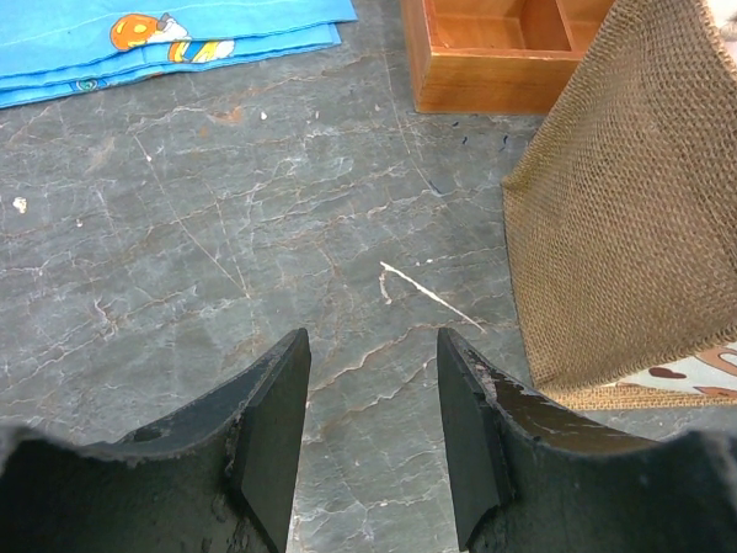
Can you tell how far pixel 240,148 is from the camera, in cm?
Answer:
Approximately 29 cm.
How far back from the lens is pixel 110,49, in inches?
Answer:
I'd say 12 in.
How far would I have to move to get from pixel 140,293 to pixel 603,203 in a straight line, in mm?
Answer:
roughly 225 mm
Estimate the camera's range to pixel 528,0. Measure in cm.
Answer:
33 cm from the camera.
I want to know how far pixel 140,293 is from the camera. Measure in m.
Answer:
Around 0.25 m.
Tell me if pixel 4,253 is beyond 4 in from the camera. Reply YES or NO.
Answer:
YES
